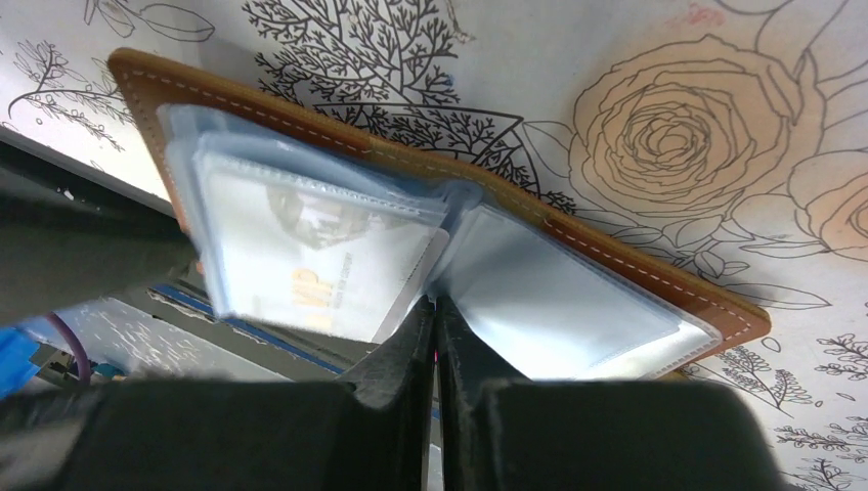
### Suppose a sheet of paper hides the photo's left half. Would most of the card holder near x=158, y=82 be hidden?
yes

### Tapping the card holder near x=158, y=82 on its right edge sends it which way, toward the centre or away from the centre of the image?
away from the centre

